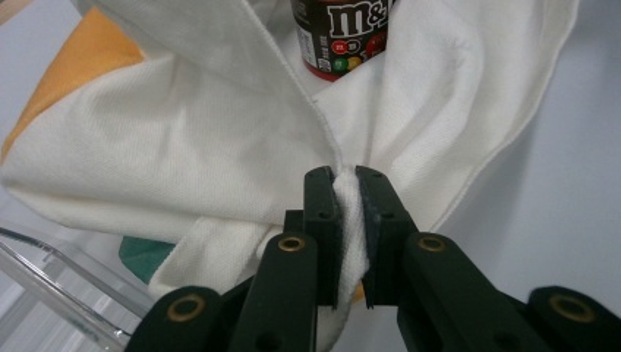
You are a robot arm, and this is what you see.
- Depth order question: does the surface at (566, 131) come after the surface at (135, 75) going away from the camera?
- Yes
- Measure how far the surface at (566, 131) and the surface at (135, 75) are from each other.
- That's roughly 20.4 cm.
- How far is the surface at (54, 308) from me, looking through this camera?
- 16.0 cm from the camera.
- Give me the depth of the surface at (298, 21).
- 18.5 cm or so.
